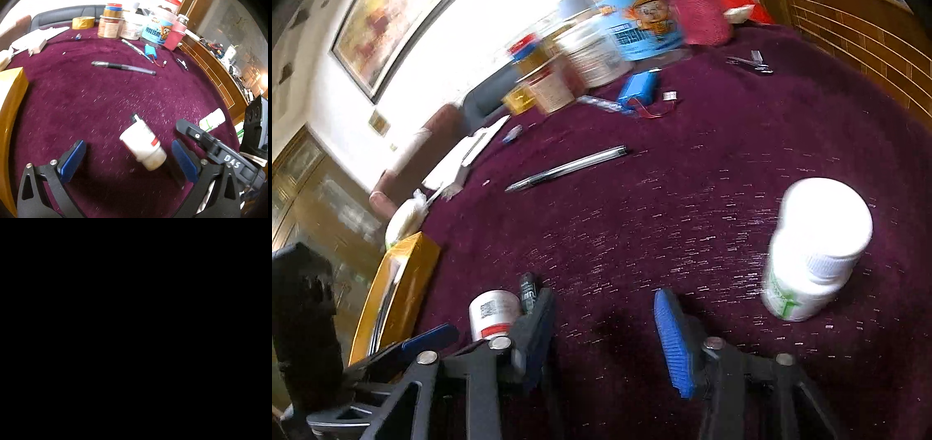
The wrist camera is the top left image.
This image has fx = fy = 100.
Please work out how wide the red-labelled white bottle @ <142, 144> is. In m, please. Answer: 0.033
Compute the norm of the vector from the maroon bench @ <83, 100> to the red-labelled white bottle @ <142, 144>. In m, please. Answer: 0.107
